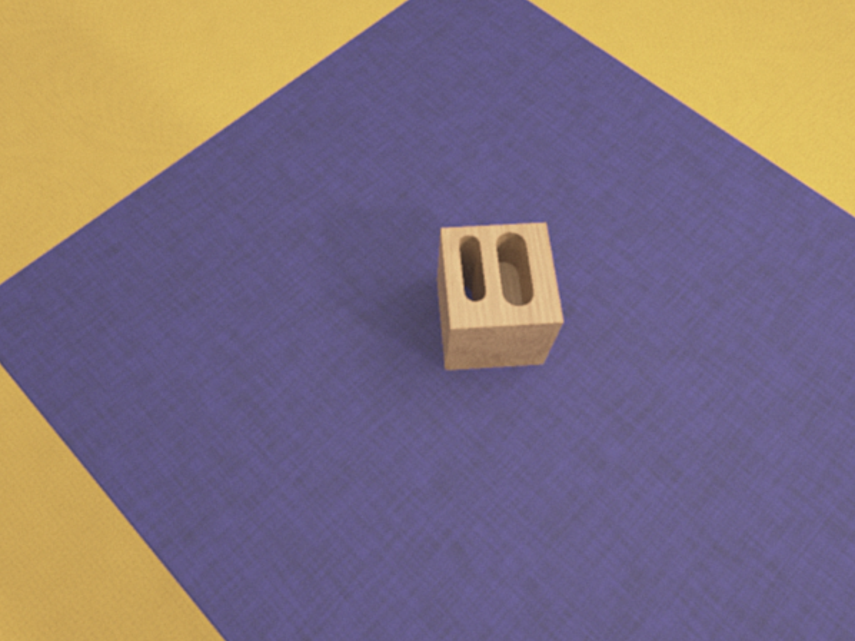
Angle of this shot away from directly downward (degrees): 26
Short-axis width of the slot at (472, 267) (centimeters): 1.3
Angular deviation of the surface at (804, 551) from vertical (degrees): 90
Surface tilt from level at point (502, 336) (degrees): 90
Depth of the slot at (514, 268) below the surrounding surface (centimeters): 3.6
